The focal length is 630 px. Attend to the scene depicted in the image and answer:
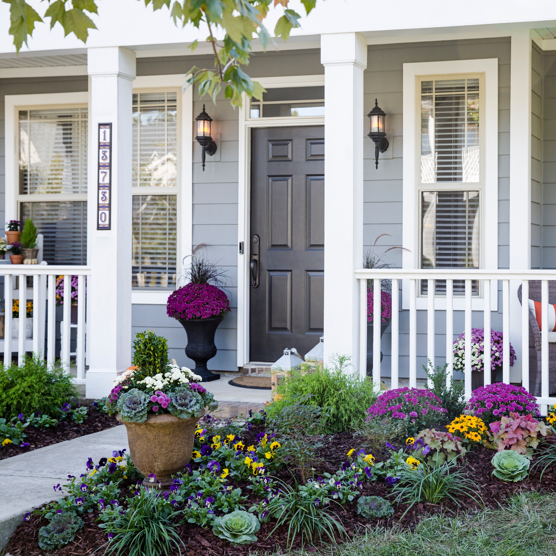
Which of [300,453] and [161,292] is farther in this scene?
[161,292]

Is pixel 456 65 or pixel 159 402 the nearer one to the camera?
pixel 159 402

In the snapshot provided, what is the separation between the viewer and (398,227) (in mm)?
5285

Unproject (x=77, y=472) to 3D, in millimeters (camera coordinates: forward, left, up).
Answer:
(3193, 1013, -979)

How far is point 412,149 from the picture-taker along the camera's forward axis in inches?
205

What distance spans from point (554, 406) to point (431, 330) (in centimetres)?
91

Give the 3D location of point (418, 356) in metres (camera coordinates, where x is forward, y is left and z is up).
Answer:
(5.28, -1.17, -0.65)

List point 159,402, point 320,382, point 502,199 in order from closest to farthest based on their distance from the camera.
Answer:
1. point 159,402
2. point 320,382
3. point 502,199

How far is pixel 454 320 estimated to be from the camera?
520 centimetres

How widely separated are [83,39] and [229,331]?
3672 millimetres

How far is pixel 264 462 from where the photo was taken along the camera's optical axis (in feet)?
9.36

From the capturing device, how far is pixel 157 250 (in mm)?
5777

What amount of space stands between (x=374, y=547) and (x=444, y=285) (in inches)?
129

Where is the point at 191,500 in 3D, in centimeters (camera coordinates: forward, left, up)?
(250, 34, -88)

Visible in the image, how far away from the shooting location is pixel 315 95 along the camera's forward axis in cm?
550

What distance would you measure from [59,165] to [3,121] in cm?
73

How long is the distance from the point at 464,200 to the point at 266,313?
1.94m

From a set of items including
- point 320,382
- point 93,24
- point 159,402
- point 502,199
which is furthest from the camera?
point 502,199

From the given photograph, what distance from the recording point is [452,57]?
5184 millimetres

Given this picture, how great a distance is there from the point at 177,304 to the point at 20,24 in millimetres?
3350

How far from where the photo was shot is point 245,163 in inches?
219

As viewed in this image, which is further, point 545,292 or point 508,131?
point 508,131

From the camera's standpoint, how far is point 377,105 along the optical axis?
17.3ft
